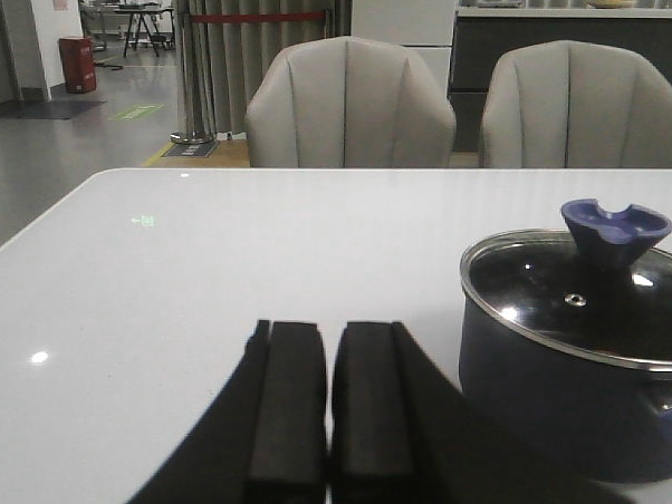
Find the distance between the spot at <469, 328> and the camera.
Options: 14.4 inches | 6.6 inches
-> 14.4 inches
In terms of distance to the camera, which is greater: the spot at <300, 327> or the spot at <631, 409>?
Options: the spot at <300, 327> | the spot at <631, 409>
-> the spot at <631, 409>
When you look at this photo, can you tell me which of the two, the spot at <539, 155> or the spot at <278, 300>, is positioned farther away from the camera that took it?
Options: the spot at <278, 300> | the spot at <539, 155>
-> the spot at <539, 155>
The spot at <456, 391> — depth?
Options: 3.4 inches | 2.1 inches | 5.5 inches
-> 3.4 inches
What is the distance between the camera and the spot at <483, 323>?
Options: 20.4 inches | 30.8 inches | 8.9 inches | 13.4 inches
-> 13.4 inches
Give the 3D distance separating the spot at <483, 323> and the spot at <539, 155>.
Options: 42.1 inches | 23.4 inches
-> 42.1 inches
